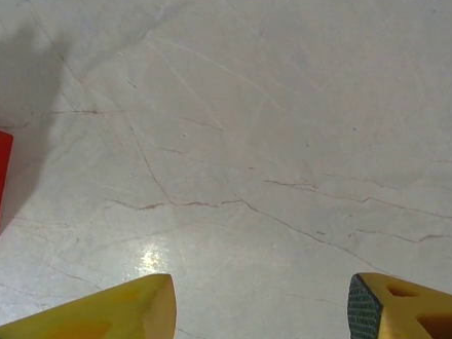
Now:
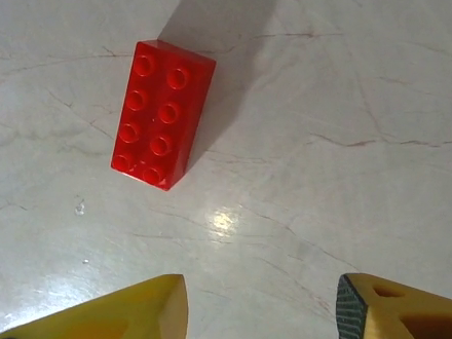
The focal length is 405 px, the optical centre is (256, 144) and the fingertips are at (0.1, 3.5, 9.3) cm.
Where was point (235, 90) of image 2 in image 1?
[33, 162]
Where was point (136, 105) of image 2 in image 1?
out of view
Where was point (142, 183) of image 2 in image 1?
out of view
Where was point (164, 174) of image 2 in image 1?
out of view
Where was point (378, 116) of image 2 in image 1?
[163, 182]
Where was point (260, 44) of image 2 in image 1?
[51, 120]
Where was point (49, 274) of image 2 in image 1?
out of view
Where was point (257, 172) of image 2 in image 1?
[63, 236]
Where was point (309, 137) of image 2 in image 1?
[106, 202]
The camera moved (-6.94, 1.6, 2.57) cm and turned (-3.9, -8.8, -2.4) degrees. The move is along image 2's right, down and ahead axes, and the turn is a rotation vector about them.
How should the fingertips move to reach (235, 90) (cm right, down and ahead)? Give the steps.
Match in image 1: (33, 162)
Lens distortion: small
Corrected for the turn = (33, 162) rotated by (3.9, 8.8, 2.4) degrees = (108, 127)
Shift in x = 108 - 235 = -127 px
Pixels from centre = 108 - 256 = -148 px
Depth = (focal length * move right - pixels from centre * move ahead) / shift = (405 * (-6.94) - (-148) * 2.57) / (-127) = (-2810.7 - (-380.36)) / (-127) = -2430.34 / (-127) = 19.1 cm
Right of the camera = (x - centre x) * depth / focal length = (235 - 256) * 19.1 / 405 = -1.0 cm
Down from the camera = (y - centre y) * depth / focal length = (90 - 144) * 19.1 / 405 = -2.5 cm
Offset = (right, down, depth) - fingertips = (-1.0, -2.5, 19.1) - (0.1, 3.5, 9.3) = (-1.1, -6.0, 9.8) cm
Would the fingertips close on that exact spot? no
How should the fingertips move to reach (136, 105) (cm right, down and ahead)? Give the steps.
Match in image 1: out of view, so can't triangulate
Depth ~ 17.7 cm
Right of the camera = (x - centre x) * depth / focal length = (136 - 256) * 17.7 / 405 = -5.2 cm
Down from the camera = (y - centre y) * depth / focal length = (105 - 144) * 17.7 / 405 = -1.7 cm
Offset = (right, down, depth) - fingertips = (-5.2, -1.7, 17.7) - (0.1, 3.5, 9.3) = (-5.3, -5.2, 8.4) cm
Would the fingertips close on that exact spot? no
